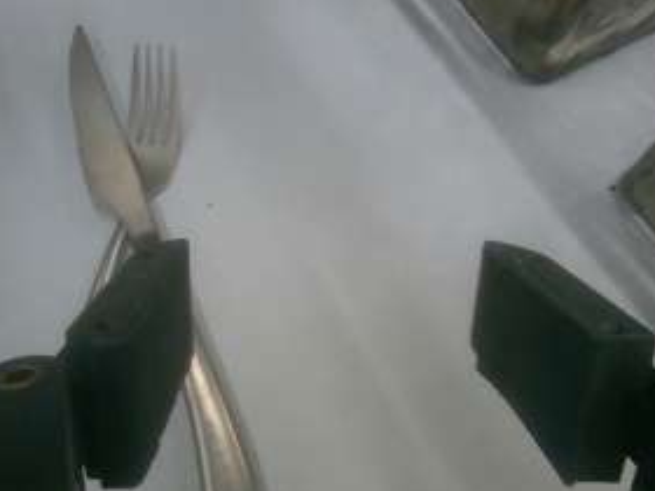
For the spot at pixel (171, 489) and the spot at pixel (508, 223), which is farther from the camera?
spot at pixel (508, 223)
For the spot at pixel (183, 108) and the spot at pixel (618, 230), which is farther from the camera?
spot at pixel (183, 108)
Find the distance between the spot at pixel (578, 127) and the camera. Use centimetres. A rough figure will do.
21
